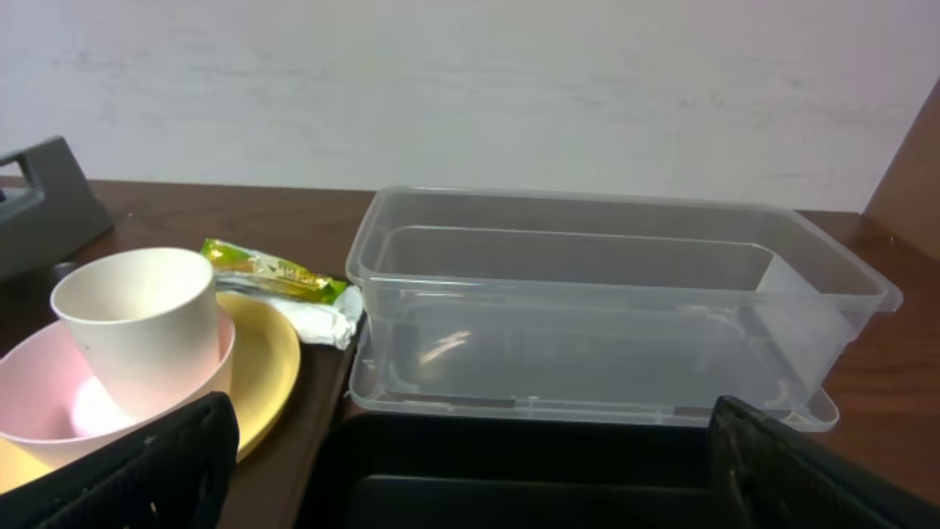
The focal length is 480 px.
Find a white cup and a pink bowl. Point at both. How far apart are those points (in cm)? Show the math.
White cup: at (132, 353), depth ≈ 24.0 cm
Pink bowl: at (63, 419), depth ≈ 27.6 cm
Offset across the image ≈ 8.0 cm
Depth offset = 27.6 - 24.0 = 3.6 cm
Straight-line distance = √(offset across the image² + depth offset²) = √(8.0² + 3.6²) = 8.8 cm
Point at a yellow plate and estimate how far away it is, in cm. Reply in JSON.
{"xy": [266, 368], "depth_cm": 31.3}
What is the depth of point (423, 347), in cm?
29.6
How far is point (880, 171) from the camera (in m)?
0.59
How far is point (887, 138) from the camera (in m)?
0.57
